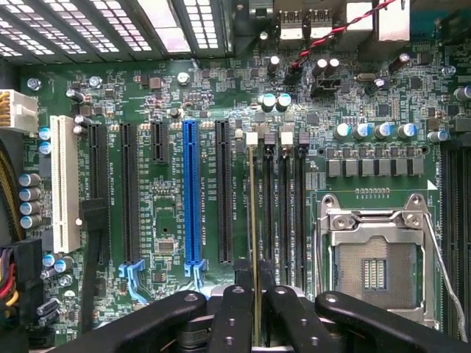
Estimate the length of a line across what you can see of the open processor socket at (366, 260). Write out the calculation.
Physical size ≈ 7.8 cm
Endpoints: (316, 261), (434, 260)
Size in pixels = √((434 − 316)² + (261 − 260)²) = 118 px
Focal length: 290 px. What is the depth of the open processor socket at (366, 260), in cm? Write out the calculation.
Distance from the camera = focal length × physical size / size in pixels = 290 × 7.8 / 118 = 19.2 cm
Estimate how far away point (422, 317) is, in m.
0.183
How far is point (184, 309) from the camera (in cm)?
9.2
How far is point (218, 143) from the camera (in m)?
0.182
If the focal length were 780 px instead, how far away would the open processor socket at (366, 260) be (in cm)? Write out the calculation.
Distance from the camera = focal length × physical size / size in pixels = 780 × 7.8 / 118 = 51.6 cm
